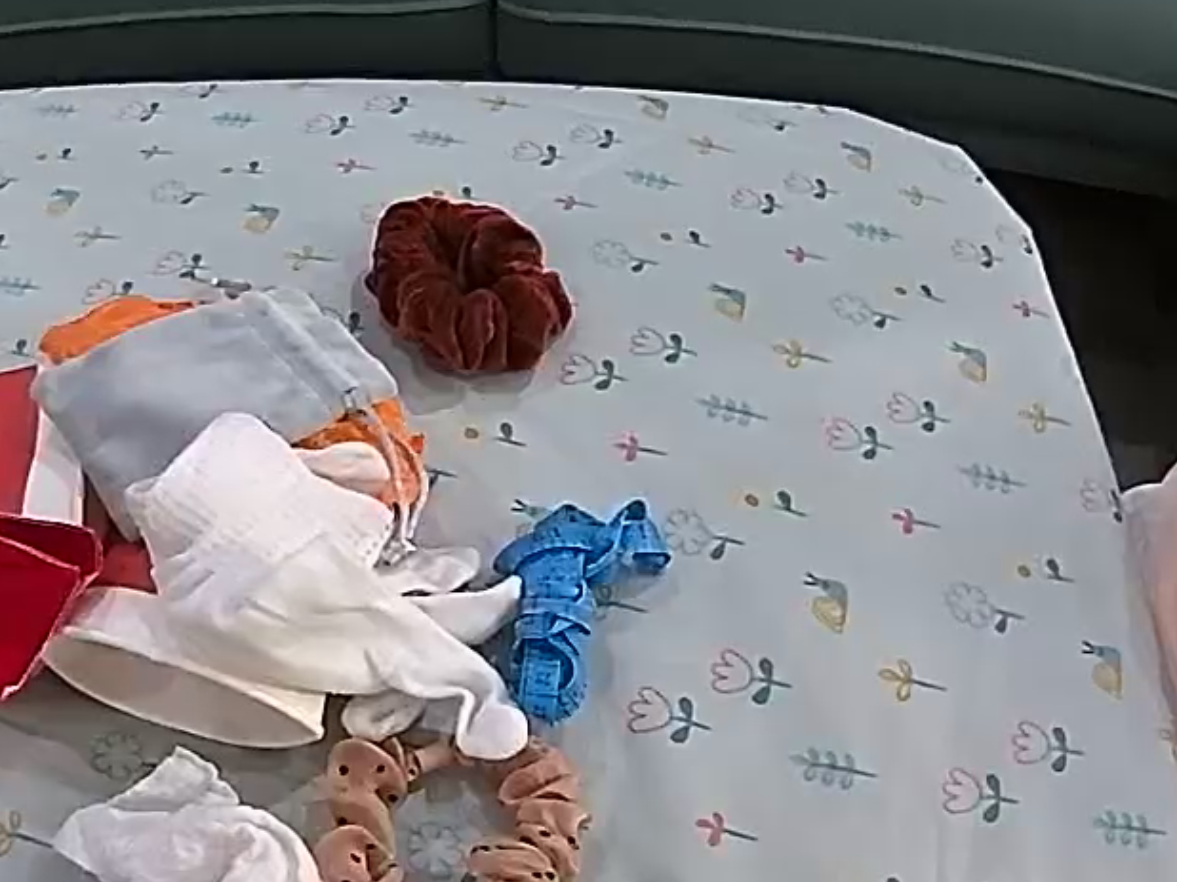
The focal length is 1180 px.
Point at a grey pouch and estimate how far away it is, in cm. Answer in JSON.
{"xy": [130, 402], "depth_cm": 35.1}
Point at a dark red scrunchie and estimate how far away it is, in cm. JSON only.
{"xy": [469, 282], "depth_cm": 42.5}
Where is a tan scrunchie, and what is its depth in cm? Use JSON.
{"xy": [522, 877], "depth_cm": 29.5}
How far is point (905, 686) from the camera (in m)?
0.34
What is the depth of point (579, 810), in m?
0.31
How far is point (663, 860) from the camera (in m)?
0.31
